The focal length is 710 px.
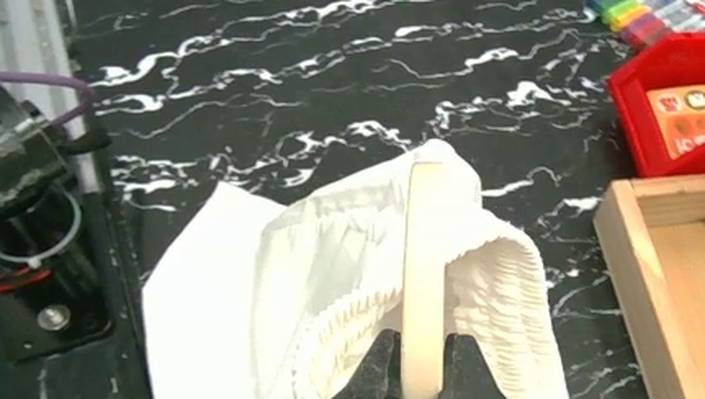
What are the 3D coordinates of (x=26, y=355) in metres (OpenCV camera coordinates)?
(-0.216, 0.107, 0.508)

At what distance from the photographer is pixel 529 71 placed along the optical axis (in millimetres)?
654

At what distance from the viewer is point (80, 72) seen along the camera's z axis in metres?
0.665

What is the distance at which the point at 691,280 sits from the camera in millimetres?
514

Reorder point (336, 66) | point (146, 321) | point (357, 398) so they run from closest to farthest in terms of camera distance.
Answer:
point (357, 398) → point (146, 321) → point (336, 66)

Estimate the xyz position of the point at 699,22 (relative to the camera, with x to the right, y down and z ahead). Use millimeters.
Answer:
(342, -177, 673)

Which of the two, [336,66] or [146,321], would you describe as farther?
[336,66]

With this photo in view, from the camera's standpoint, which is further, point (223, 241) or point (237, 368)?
point (223, 241)

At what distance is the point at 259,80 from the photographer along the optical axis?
0.653 metres

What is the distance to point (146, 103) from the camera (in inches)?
25.23

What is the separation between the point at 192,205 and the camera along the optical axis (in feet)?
1.898

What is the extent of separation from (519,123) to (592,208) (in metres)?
0.104

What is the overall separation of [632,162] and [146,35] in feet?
1.468

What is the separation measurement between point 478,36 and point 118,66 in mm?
323

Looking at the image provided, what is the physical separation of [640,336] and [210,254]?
0.320 meters

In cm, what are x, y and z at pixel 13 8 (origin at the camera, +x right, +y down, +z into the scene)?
(-30.1, -17.0, 71.2)

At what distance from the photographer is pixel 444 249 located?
0.118m

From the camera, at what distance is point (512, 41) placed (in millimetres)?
674

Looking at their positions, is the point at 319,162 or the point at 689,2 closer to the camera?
the point at 319,162

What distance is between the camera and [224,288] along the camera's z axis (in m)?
0.527

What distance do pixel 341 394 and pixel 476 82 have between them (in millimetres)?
570

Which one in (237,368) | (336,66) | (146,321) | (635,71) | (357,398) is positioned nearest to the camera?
(357,398)

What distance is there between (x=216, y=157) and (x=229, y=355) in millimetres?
181
